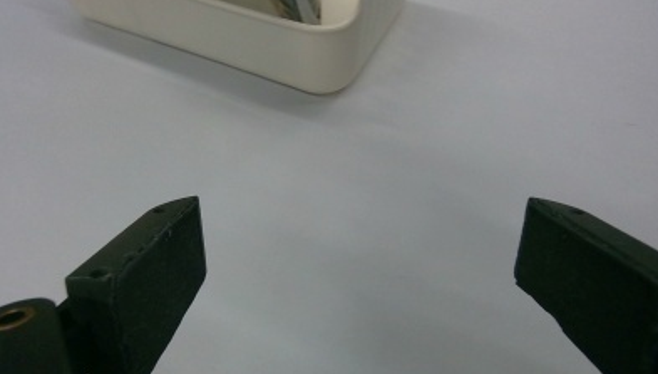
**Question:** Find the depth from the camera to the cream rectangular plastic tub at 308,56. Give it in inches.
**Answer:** 7.3

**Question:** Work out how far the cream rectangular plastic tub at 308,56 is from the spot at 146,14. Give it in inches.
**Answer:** 4.3

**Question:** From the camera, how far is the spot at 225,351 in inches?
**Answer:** 5.4

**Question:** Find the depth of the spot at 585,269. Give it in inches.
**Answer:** 2.9

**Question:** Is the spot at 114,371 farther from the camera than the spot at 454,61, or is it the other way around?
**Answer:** spot at 454,61

